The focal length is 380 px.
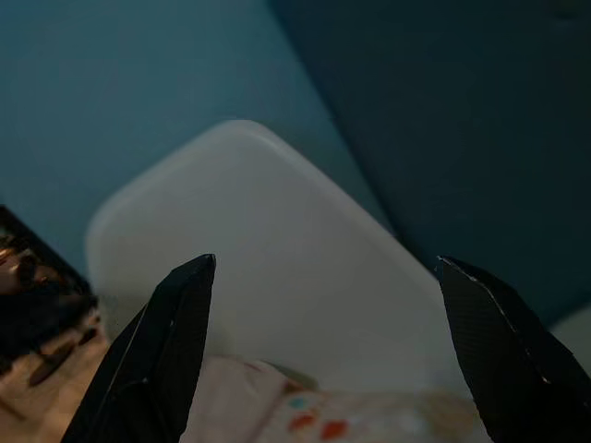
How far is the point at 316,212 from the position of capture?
0.422 metres

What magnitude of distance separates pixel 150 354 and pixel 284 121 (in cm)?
40.7

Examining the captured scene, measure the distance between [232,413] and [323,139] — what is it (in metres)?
0.331

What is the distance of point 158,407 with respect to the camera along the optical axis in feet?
0.233

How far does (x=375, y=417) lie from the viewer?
35.2 centimetres

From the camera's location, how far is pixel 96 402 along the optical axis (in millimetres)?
64

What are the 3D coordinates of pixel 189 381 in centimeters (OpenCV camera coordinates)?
(-2.5, 3.8, 8.6)

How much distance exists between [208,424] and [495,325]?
39.8 centimetres

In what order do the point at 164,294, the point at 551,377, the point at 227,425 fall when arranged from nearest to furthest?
the point at 551,377, the point at 164,294, the point at 227,425

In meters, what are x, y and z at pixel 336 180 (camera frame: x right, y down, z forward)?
(0.050, -0.046, 0.474)

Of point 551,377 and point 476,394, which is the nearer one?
point 551,377

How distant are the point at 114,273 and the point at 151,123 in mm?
183

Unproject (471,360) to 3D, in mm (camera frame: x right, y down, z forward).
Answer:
(43, 35, 91)

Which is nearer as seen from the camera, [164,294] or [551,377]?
[551,377]

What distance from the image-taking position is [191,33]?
16.50 inches

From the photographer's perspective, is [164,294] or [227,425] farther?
[227,425]

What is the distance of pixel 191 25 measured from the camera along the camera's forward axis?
16.40 inches

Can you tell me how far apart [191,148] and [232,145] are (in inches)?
1.94

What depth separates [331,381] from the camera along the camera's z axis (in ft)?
1.476

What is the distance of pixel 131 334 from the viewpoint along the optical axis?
0.075 m

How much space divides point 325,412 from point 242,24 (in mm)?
432

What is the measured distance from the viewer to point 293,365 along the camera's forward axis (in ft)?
1.491

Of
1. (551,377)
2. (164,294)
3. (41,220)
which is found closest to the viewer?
(551,377)
